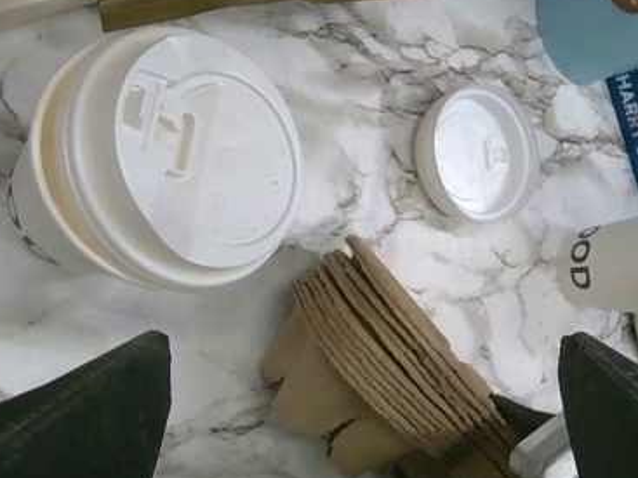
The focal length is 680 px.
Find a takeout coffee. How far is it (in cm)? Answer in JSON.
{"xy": [164, 157], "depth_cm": 21.0}
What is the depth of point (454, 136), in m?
0.45
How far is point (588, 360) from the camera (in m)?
0.13
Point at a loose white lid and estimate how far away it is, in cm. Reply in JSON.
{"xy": [477, 153], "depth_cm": 46.0}
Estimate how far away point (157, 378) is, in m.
0.14
